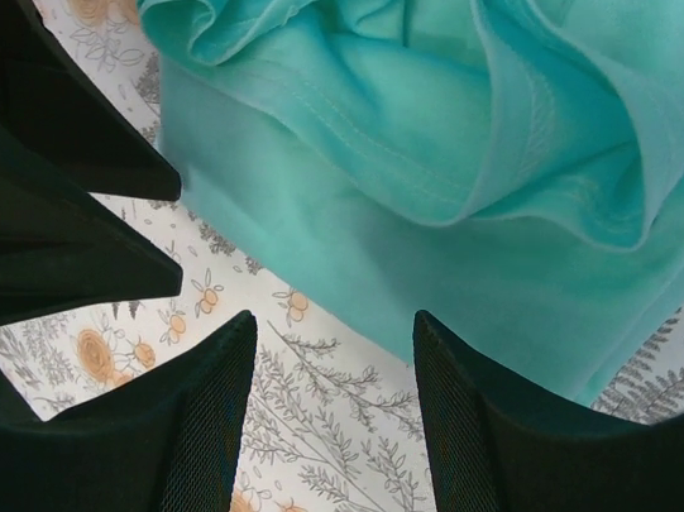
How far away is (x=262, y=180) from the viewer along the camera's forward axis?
0.203 metres

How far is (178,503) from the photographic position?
0.252ft

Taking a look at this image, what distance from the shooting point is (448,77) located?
16.1cm

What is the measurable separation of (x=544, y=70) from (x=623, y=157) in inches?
1.19

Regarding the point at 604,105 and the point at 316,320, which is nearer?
the point at 604,105

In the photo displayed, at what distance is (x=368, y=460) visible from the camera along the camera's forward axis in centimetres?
25.1

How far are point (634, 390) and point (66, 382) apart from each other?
381mm

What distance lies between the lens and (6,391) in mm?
436

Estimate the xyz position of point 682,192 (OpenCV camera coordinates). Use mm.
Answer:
(86, -16, 125)

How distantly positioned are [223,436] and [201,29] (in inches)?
5.60

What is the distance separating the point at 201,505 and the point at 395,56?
14.8cm

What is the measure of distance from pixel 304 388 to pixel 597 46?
19.9 cm

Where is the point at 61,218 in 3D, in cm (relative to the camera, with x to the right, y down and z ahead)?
(-8.1, -1.1, 14.1)

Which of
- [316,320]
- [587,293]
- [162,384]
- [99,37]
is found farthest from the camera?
[99,37]

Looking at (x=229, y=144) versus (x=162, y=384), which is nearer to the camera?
(x=162, y=384)

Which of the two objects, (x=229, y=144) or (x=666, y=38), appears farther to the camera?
(x=229, y=144)

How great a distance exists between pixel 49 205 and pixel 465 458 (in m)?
0.126

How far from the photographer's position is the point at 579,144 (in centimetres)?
12.6

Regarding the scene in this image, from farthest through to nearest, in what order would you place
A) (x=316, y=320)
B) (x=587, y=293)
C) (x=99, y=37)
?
(x=99, y=37) → (x=316, y=320) → (x=587, y=293)

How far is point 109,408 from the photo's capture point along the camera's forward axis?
0.247 feet

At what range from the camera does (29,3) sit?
0.175 m

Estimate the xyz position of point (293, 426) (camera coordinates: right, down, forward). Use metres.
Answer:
(-0.026, 0.093, 0.271)

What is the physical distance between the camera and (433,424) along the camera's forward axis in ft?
0.372
